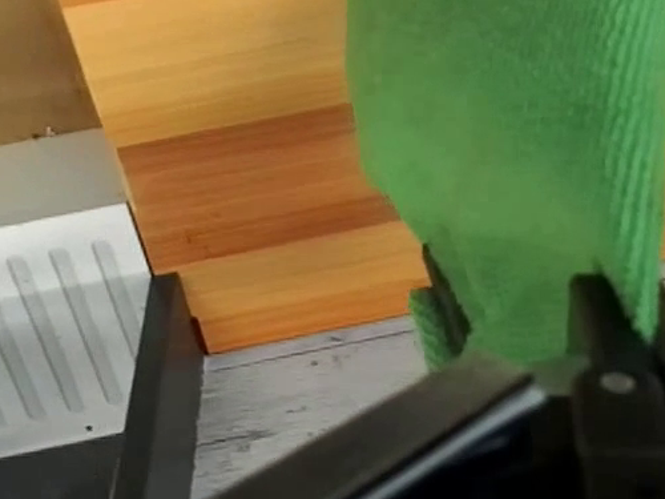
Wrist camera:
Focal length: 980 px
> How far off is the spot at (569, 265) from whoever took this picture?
Close to 6.7 inches.
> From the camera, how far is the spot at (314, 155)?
Around 16.8 inches.
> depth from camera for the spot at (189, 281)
The depth is 17.8 inches.
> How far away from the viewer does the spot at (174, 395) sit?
The spot at (174, 395) sits about 16.0 inches away.
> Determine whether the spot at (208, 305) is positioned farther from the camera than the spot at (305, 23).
Yes
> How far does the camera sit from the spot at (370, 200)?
17.2 inches from the camera.
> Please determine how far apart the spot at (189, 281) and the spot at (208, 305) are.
0.6 inches
